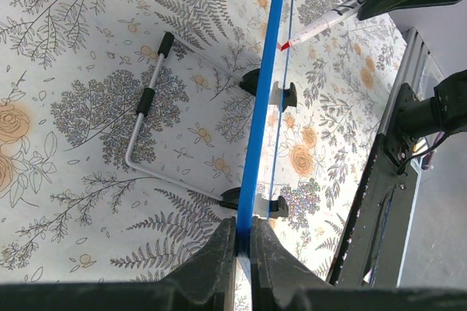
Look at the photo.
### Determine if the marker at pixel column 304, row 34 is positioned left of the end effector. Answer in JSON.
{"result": false}

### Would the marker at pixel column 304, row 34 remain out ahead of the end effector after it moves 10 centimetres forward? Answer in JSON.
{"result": true}

